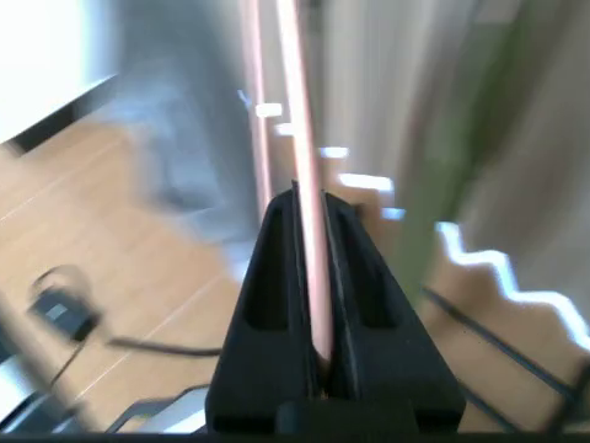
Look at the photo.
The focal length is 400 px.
Prompt: I want the depth gap: how far behind pixel (467, 251) is pixel (101, 158)?
Response: 0.43 m

Prompt: Distance of pixel (385, 190) from the lens?
Response: 1.22 m

Prompt: From the viewpoint of this shot, is pixel (204, 275) under 0.8 m away? (Y/N)
Response: N

Prompt: Range to pixel (35, 298)?
Response: 1.31 m

